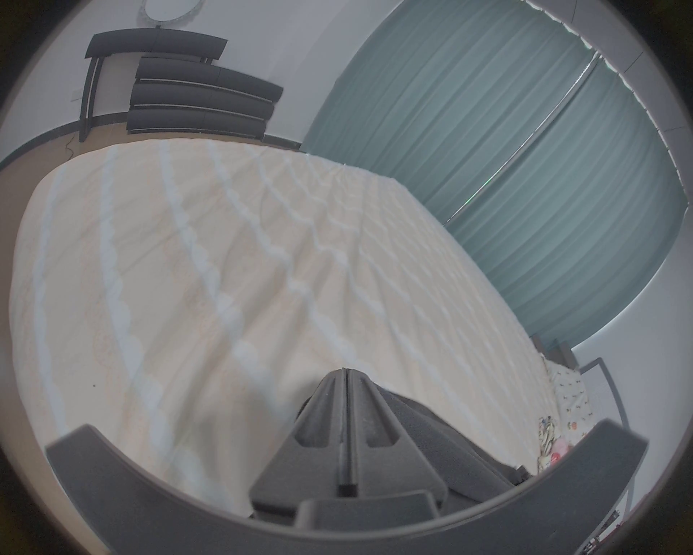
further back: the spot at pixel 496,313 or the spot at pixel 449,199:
The spot at pixel 449,199
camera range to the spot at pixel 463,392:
22.8 cm
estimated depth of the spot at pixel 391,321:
23.6 cm
